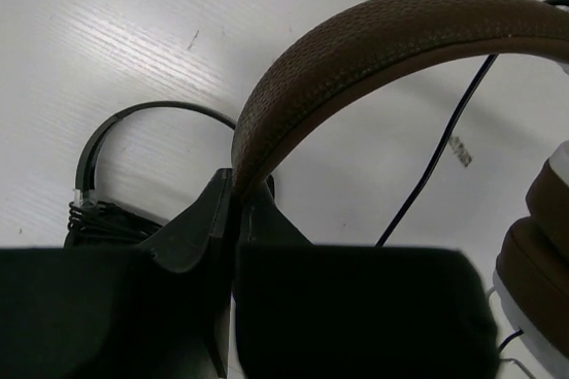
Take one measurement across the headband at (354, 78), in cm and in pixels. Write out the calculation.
True size ≈ 8.3 cm
Edges: (237, 123), (550, 6)
Apparent size = √((550 - 237)² + (123 - 6)²) = 334 px
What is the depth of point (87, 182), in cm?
29.4
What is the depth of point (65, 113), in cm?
31.7
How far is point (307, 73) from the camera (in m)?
0.099
